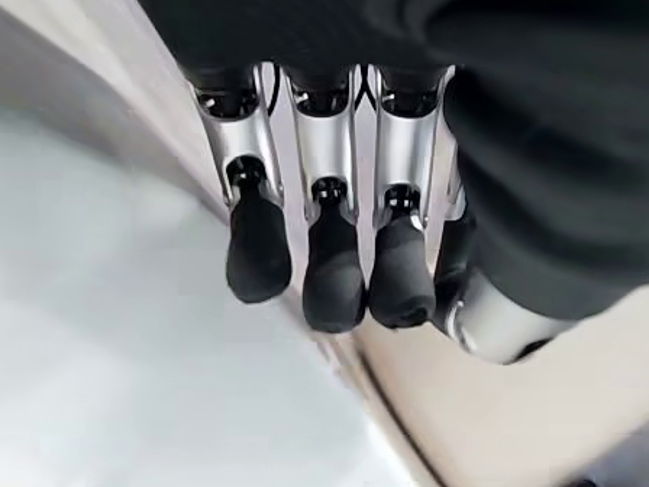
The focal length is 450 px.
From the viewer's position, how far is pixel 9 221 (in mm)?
112

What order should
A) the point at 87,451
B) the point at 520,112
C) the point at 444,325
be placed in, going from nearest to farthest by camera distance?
the point at 520,112, the point at 87,451, the point at 444,325

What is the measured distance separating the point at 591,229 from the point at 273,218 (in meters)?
0.09

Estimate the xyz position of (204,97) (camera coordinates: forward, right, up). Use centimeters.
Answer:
(11.6, -2.9, 3.6)

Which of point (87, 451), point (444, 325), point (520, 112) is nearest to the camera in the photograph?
point (520, 112)

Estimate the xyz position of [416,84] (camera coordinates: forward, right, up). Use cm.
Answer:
(10.8, 2.2, 3.8)

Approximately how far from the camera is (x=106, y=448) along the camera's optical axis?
0.323 ft

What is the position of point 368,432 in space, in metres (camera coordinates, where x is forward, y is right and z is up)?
(0.153, 0.015, -0.065)

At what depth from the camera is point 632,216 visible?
0.189 ft

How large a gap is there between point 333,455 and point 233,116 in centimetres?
10.0

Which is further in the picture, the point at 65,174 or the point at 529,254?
the point at 65,174

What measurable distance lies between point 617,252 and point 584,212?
0.033 feet

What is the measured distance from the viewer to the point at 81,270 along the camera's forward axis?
0.12 metres

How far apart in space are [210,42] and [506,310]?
0.08 m

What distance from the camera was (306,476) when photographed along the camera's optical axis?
4.86 inches

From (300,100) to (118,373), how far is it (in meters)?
0.08

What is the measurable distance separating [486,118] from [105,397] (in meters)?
0.10

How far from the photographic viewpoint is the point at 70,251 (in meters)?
0.12

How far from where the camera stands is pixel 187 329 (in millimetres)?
125

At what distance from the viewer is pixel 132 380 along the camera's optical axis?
109 millimetres

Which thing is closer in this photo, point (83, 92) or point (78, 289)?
point (78, 289)

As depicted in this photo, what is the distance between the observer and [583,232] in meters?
0.06
